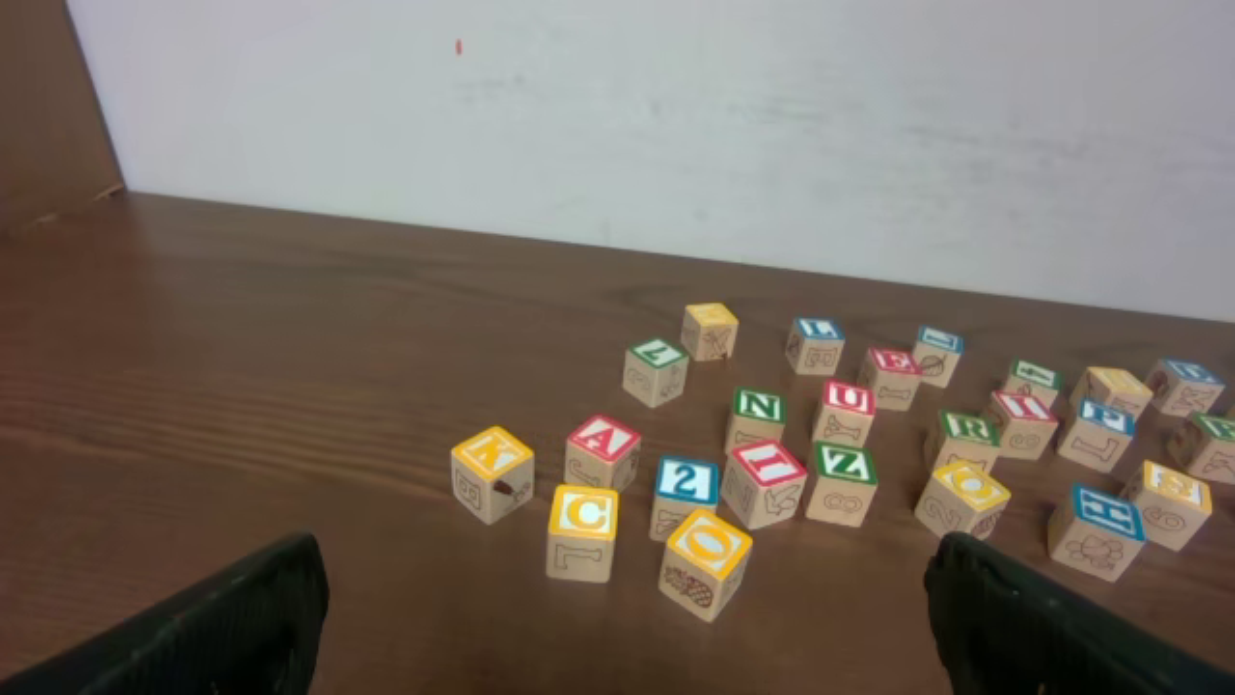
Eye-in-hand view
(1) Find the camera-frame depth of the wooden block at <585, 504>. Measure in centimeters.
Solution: 28.5
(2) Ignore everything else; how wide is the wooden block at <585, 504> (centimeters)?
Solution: 2.8
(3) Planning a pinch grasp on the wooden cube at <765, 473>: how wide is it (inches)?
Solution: 1.8
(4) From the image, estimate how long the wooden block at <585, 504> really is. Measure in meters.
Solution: 0.042
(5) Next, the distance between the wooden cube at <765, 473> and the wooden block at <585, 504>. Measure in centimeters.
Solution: 9.3
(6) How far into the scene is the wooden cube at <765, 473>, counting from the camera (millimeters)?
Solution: 313
